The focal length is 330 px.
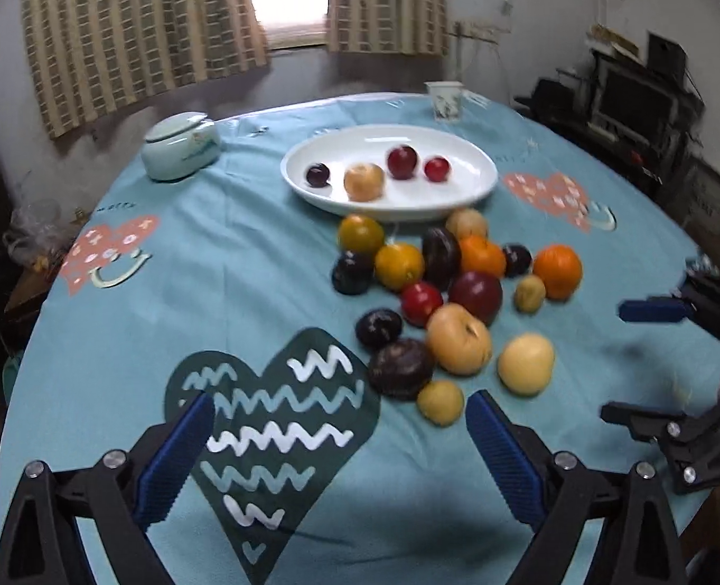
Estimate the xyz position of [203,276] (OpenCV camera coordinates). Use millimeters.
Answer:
(-139, -15, 266)

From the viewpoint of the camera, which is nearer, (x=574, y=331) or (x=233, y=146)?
(x=574, y=331)

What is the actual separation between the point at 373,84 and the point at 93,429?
1315 mm

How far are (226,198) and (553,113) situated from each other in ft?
4.34

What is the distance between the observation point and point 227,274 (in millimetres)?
269

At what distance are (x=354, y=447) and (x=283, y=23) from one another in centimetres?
127.4

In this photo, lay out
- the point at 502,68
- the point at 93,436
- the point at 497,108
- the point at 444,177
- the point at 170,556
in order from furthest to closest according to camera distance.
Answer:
the point at 502,68, the point at 497,108, the point at 444,177, the point at 93,436, the point at 170,556

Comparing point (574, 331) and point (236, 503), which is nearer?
point (236, 503)

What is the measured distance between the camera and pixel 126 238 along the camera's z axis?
0.31 m

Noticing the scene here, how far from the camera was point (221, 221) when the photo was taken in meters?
0.33

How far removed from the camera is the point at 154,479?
5.8 cm

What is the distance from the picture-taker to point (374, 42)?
846 millimetres

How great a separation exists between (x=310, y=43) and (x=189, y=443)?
4.114 feet

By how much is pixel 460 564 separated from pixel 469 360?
11.9cm

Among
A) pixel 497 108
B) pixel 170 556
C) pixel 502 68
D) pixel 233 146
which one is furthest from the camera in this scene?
pixel 502 68

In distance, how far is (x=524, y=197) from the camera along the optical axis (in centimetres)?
36.1

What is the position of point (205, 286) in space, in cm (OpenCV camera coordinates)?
(-13.2, -0.6, 25.7)

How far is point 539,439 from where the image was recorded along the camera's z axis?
0.08 meters

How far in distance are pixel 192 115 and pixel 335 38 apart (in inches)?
27.95

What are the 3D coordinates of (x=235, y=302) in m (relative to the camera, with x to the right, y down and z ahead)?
(-0.098, 0.008, 0.244)

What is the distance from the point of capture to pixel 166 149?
1.275 ft

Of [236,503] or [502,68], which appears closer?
[236,503]

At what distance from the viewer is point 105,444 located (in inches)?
5.98
